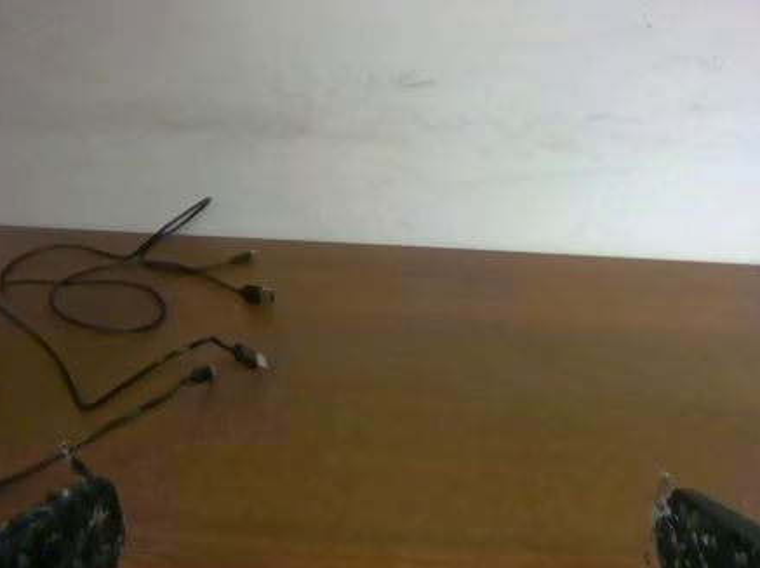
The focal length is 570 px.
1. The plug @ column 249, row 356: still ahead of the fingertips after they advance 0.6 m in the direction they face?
No
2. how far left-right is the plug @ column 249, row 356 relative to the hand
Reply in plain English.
0.113 m to the left to line up with the plug @ column 249, row 356.
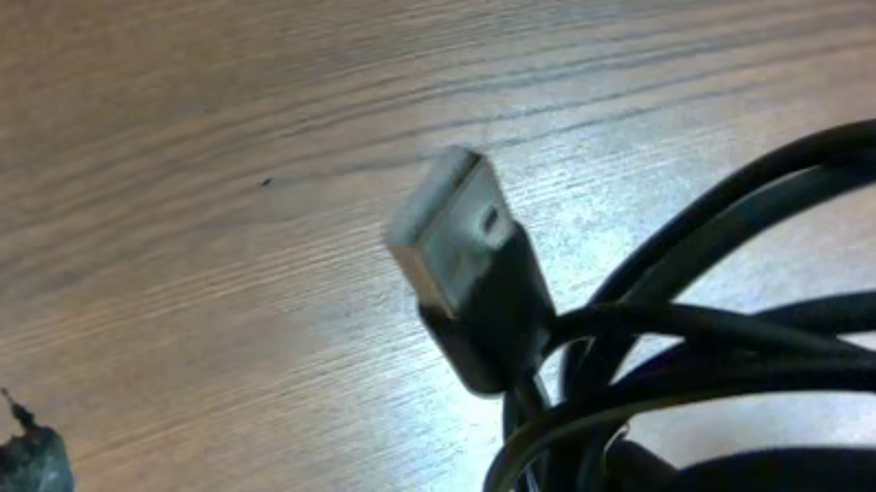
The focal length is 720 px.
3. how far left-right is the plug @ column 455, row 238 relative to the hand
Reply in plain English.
0.012 m to the right to line up with the plug @ column 455, row 238.
